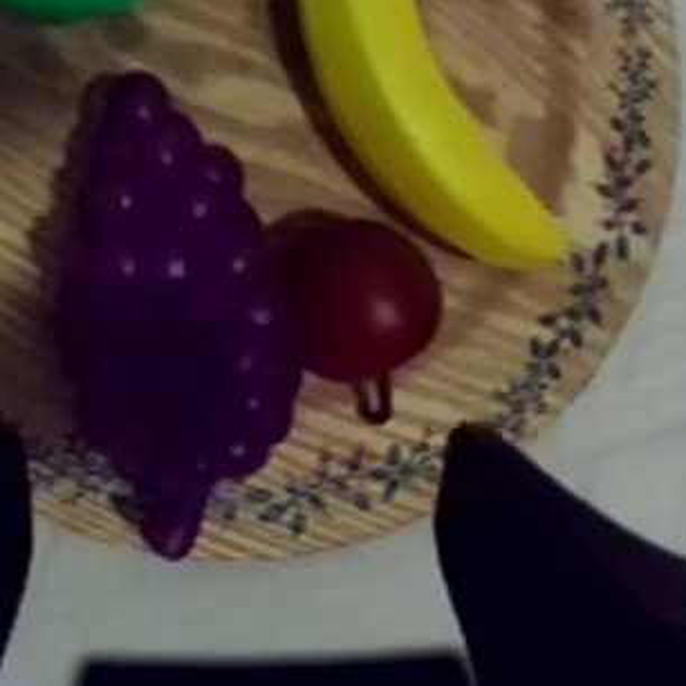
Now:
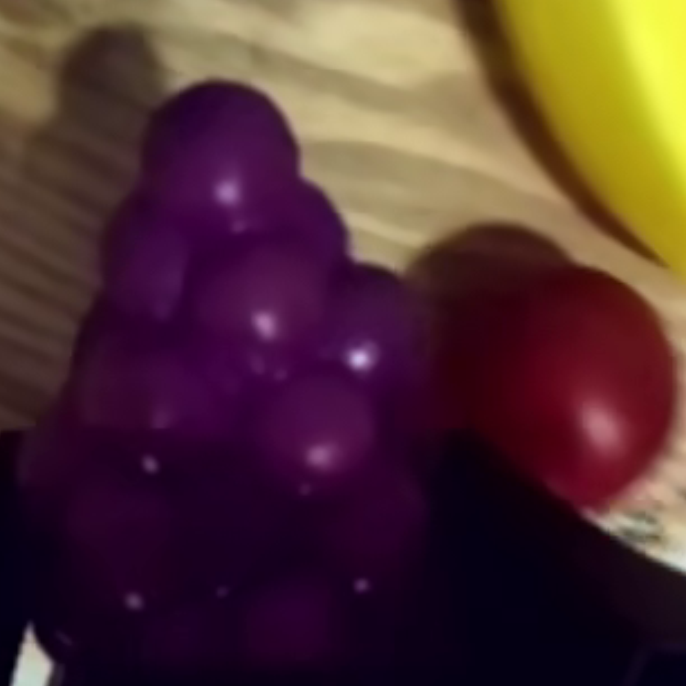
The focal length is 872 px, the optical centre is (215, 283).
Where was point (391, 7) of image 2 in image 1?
[253, 80]
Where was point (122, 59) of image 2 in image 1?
[100, 100]
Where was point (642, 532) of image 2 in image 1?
hidden
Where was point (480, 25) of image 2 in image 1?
[307, 92]
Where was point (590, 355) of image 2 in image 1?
[369, 258]
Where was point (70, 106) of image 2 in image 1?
[69, 125]
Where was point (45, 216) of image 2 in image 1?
[49, 189]
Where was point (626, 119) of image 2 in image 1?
[381, 123]
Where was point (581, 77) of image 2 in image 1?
[354, 102]
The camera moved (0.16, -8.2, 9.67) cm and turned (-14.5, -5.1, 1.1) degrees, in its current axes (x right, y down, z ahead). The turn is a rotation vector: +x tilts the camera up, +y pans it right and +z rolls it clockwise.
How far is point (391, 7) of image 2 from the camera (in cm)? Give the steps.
Match in image 1: (253, 80)
Lens distortion: too large to triangulate
Depth ~ 15.1 cm
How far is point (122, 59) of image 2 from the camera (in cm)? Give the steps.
Match in image 1: (100, 100)
Lens distortion: small
Corrected for the turn = (100, 100) rotated by (14.5, 5.1, -1.1) degrees = (166, -145)
Disparity in y = -145 - 59 = -204 px
Pixels from centre = -145 - 283 = -428 px
Depth = (focal length * move down - pixels from centre * move ahead) / disparity = (872 * (-8.2) - (-428) * 9.67) / (-204) = (-7150.4 - (-4138.76)) / (-204) = -3011.64 / (-204) = 14.8 cm
